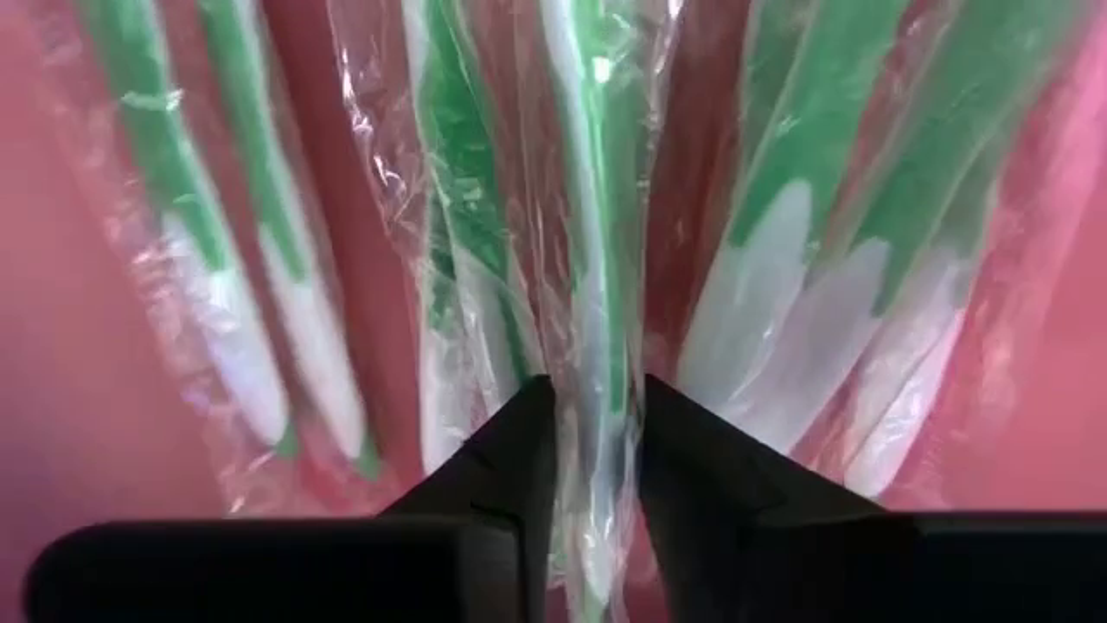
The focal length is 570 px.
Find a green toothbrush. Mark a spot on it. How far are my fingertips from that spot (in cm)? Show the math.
Where the fingertips would meet: pixel (605, 403), depth ≈ 10.9 cm
Green toothbrush: pixel (455, 115), depth ≈ 8.6 cm
Ahead = object depth − fingertip depth = 8.6 − 10.9 = -2.3 cm
Right of the fingertips ≈ -2.5 cm
Down from the fingertips ≈ -4.8 cm
Distance = √(ahead² + right² + down²) = √((-2.3)² + (-2.5)² + (-4.8)²) = 5.9 cm
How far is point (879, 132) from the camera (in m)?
0.082
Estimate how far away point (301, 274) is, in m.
0.109
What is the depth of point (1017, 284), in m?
0.097
